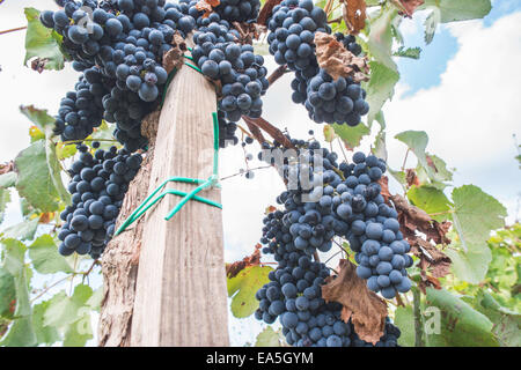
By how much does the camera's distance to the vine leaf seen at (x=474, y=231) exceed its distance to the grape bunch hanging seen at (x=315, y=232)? 0.108m.
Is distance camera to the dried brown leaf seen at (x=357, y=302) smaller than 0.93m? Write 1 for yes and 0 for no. 1
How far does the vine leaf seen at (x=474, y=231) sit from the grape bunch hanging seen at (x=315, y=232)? 0.217m.
